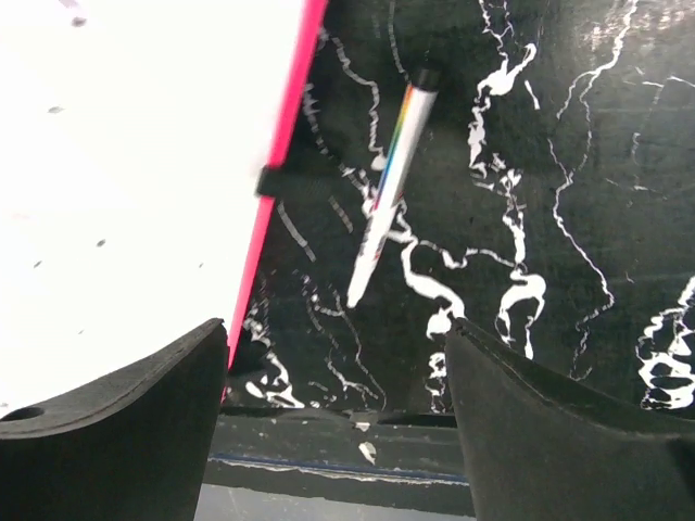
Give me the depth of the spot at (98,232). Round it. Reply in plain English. Seen from the camera, the spot at (98,232) lies at a depth of 18 cm.
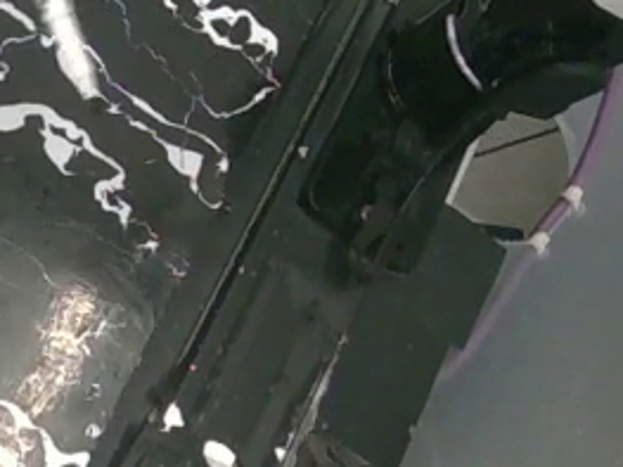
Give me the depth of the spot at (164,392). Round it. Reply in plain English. Seen from the camera, the spot at (164,392) lies at a depth of 46 cm.
